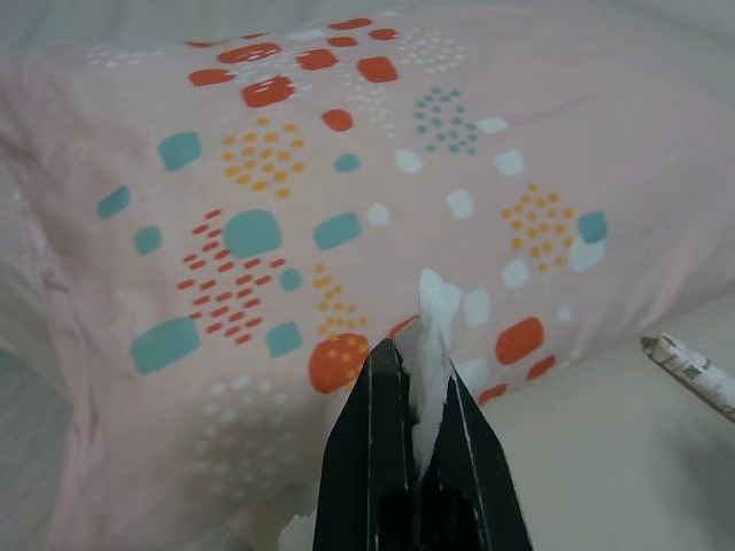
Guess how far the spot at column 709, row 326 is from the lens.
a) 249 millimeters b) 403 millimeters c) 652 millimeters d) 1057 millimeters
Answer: b) 403 millimeters
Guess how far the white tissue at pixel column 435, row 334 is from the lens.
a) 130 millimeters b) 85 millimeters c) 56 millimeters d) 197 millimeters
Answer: b) 85 millimeters
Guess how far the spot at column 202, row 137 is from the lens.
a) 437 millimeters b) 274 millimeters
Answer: b) 274 millimeters
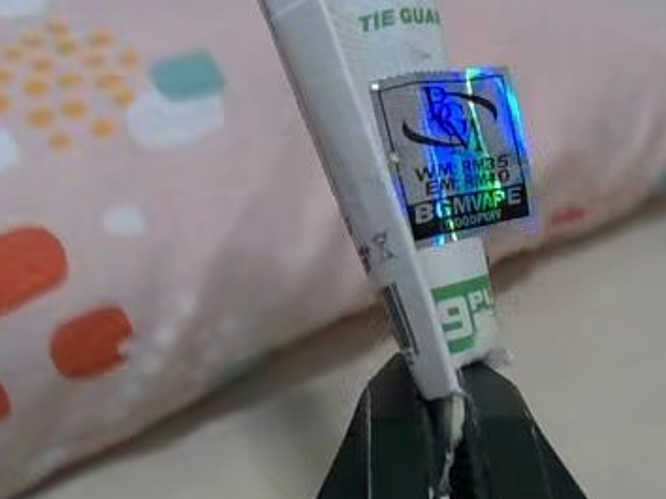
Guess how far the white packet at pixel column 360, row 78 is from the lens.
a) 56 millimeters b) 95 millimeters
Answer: b) 95 millimeters
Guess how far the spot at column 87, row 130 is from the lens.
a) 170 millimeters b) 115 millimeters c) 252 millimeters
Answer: c) 252 millimeters
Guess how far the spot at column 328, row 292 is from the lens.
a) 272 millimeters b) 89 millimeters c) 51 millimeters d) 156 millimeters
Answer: a) 272 millimeters
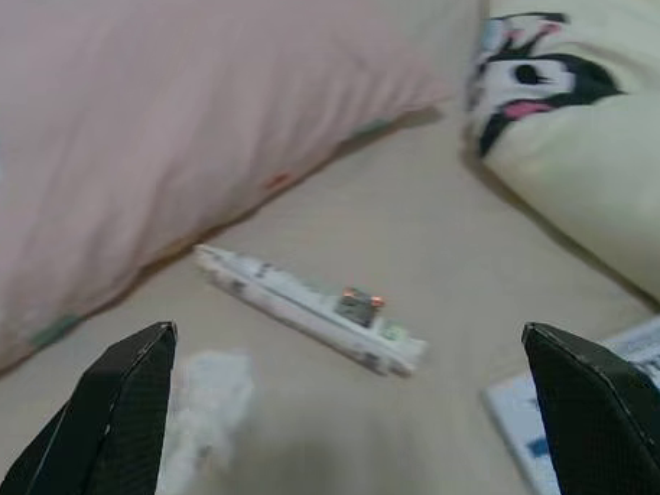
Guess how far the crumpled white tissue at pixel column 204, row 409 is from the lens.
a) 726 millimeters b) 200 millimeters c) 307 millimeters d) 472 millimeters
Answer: c) 307 millimeters
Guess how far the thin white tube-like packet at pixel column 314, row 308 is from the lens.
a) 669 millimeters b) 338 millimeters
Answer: b) 338 millimeters
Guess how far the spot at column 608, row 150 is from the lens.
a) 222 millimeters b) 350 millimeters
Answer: b) 350 millimeters
